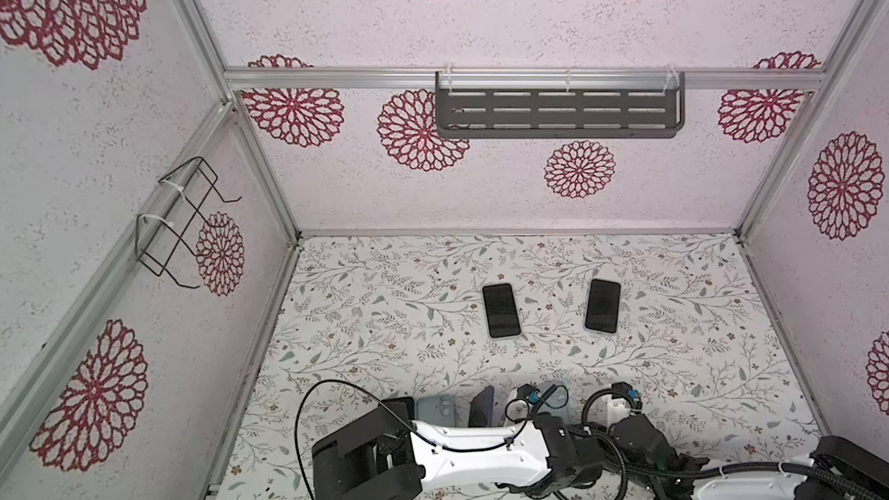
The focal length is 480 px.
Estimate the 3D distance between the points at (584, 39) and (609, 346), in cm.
61.4
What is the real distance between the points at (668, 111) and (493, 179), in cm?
42.3
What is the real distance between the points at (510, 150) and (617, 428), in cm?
66.7
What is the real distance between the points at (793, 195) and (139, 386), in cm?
133.4
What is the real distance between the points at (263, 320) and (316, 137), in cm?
44.1
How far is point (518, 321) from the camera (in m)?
1.061
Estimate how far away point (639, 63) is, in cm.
94.4
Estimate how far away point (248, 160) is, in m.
1.060
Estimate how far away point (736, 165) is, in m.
1.137
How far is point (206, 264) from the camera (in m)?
0.923
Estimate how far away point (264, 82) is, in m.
0.940
